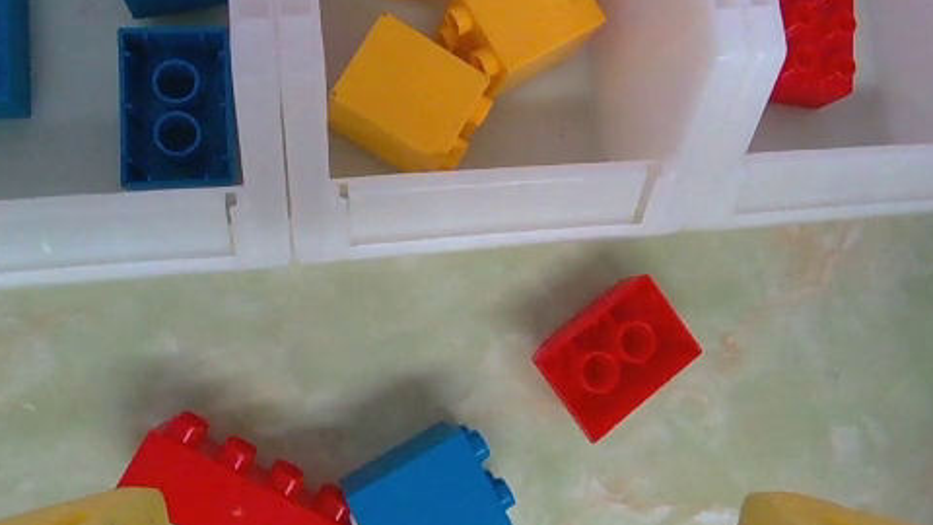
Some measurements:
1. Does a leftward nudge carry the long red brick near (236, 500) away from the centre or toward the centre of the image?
away from the centre
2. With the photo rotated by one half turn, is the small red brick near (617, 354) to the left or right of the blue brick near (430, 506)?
left
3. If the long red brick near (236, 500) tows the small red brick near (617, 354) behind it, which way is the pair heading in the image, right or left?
left
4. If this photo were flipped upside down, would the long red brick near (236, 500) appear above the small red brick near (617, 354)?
yes
